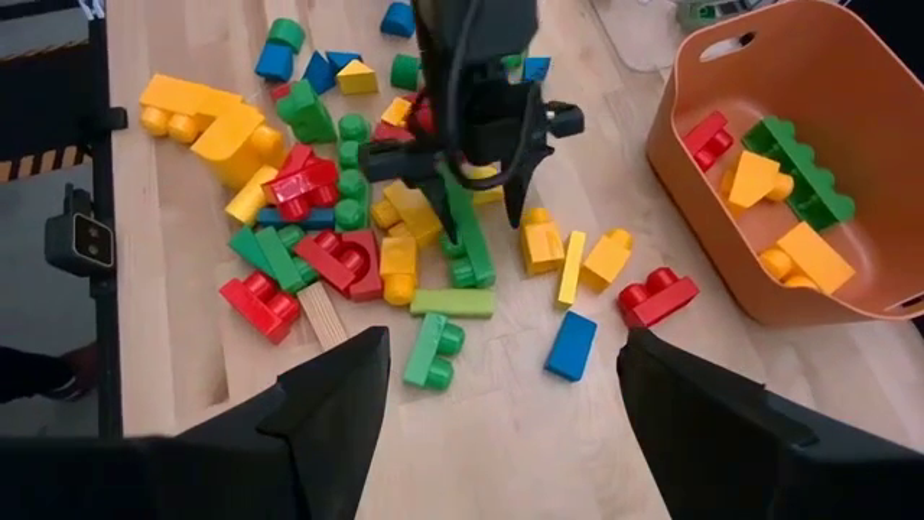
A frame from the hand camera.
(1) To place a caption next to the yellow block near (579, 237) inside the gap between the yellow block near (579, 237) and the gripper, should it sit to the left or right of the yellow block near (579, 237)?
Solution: Left
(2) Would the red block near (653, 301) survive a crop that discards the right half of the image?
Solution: No
